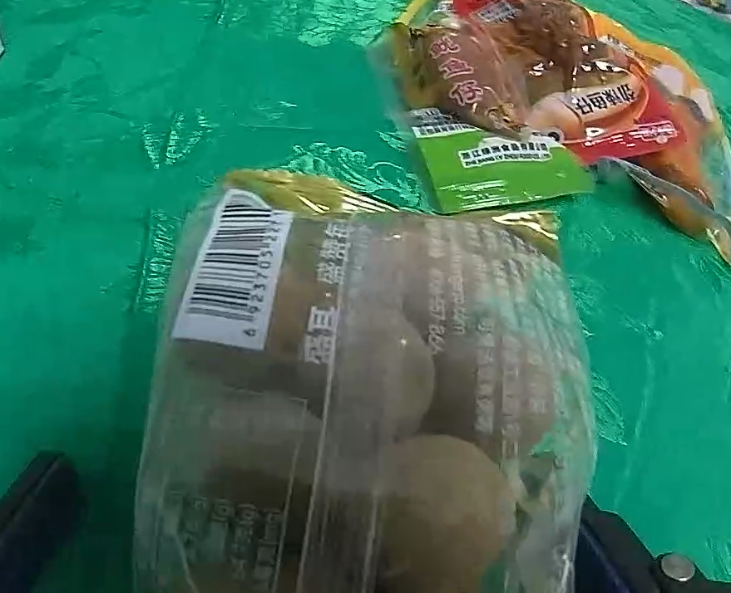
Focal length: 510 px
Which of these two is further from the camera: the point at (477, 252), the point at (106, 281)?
It would be the point at (106, 281).
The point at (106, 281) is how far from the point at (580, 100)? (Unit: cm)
About 19.2 cm apart.
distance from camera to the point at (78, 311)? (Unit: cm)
Its depth is about 12.9 cm.
